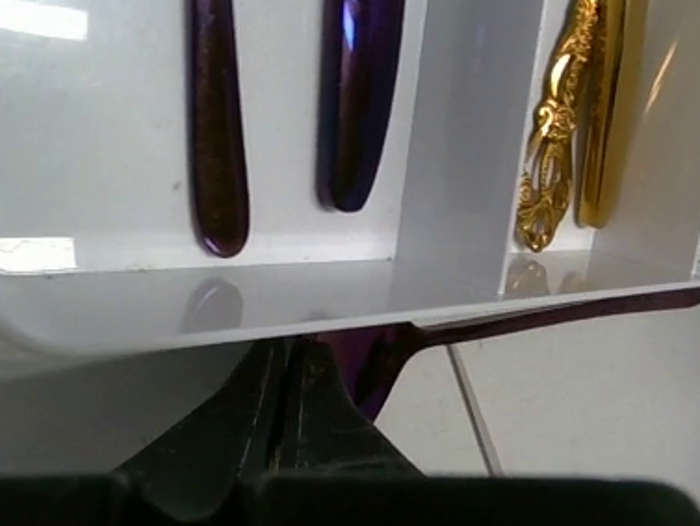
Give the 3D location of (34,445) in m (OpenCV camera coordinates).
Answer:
(-0.057, 0.033, 0.129)

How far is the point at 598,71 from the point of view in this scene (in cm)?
20.0

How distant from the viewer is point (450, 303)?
13.6cm

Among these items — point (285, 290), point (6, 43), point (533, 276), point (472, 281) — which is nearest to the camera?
point (6, 43)

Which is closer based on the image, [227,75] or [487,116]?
[227,75]

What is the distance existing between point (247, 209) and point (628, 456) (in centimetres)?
20.5

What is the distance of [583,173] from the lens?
0.210 m

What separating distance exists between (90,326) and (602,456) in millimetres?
220

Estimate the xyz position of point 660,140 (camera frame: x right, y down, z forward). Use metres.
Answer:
(0.087, -0.034, 0.208)

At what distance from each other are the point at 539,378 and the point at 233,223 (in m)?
0.128

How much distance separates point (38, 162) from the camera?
0.116 metres

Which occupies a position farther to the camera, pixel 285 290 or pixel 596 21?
pixel 596 21

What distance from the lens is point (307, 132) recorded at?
149 millimetres

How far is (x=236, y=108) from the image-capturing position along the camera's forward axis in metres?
0.134

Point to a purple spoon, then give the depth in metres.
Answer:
[392,357], 0.179 metres

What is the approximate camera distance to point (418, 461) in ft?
0.656

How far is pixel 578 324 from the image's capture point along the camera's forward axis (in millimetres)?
235

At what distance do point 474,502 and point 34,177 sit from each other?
104 mm
